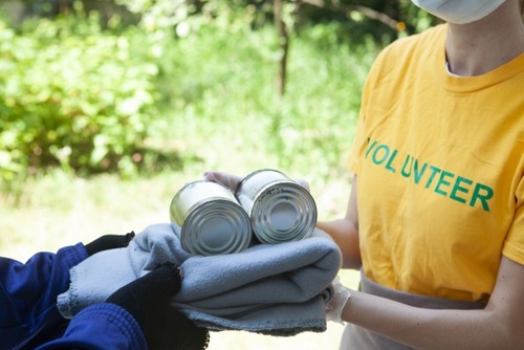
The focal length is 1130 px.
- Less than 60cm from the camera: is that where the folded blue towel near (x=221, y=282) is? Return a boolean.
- False
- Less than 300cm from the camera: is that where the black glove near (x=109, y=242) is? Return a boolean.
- True
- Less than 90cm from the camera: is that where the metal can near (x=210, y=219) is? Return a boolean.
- False
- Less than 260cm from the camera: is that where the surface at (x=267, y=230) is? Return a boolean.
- True
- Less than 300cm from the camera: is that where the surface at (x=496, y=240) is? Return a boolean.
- True
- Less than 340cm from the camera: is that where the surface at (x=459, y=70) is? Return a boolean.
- True
